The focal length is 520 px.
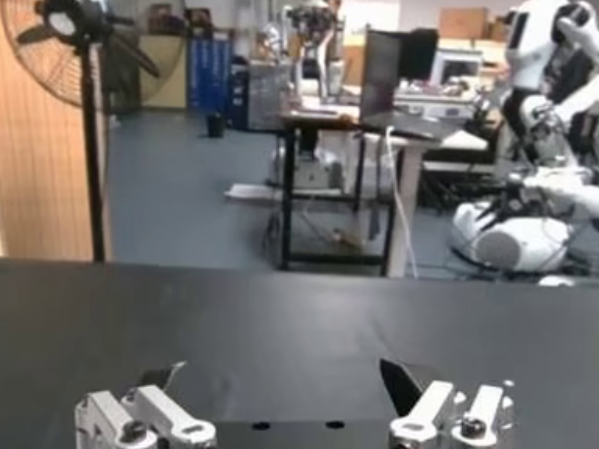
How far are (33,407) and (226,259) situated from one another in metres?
2.29

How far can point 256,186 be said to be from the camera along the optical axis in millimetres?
3922

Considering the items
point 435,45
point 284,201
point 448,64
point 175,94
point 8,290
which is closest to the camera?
point 8,290

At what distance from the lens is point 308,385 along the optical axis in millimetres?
403

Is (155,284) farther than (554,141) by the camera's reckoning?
No

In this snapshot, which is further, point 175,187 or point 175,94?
point 175,94

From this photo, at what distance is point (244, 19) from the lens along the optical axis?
679.9cm

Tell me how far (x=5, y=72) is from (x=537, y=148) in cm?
223.5

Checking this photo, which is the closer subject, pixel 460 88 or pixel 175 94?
pixel 460 88

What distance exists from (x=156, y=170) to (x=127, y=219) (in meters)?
1.22

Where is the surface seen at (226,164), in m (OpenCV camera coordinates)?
(-0.653, -0.530, 4.566)

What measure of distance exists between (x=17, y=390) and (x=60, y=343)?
0.06 m

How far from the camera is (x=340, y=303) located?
0.54 m

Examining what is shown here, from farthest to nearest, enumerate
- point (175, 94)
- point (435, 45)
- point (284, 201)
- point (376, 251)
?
1. point (175, 94)
2. point (435, 45)
3. point (376, 251)
4. point (284, 201)

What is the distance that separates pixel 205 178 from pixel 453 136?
282.2 cm

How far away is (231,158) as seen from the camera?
4.84 metres

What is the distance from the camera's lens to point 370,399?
15.48 inches

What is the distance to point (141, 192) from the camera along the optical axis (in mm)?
3626

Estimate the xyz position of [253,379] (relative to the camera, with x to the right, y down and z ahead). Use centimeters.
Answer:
(-3.8, 12.5, 40.6)

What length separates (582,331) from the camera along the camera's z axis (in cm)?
52.0

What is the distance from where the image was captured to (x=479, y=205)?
2763 mm

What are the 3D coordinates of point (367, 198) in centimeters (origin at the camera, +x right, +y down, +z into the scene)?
(48.6, -18.4, 381.2)

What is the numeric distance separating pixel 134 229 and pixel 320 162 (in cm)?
154.1
